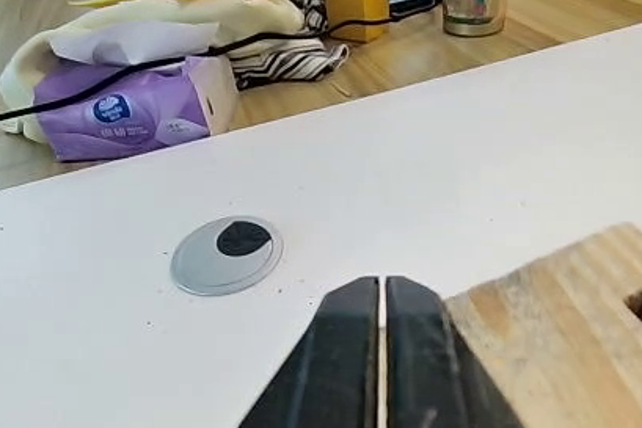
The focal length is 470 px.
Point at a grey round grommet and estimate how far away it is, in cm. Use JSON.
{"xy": [234, 251], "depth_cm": 26.0}
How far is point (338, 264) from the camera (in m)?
0.248
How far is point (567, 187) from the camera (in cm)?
28.0
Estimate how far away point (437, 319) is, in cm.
7.4
